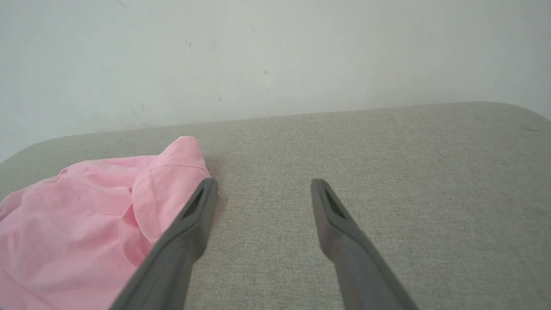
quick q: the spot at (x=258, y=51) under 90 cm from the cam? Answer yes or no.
yes

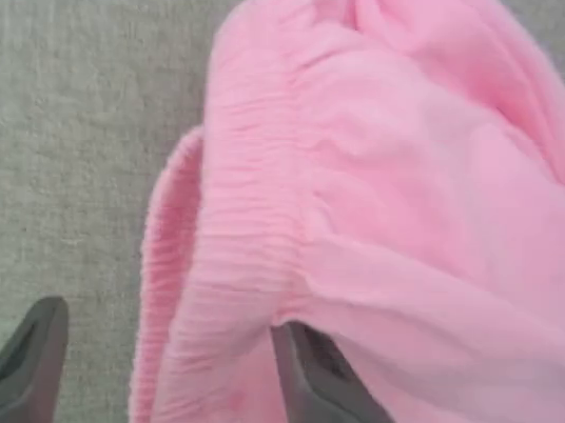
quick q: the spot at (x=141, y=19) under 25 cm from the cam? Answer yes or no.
yes

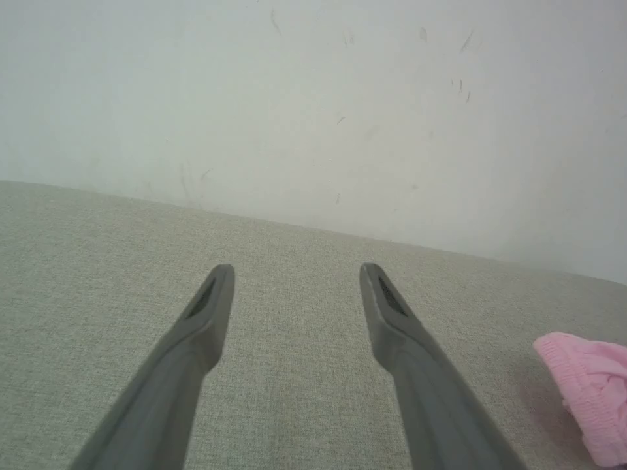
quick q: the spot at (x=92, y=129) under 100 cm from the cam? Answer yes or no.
yes

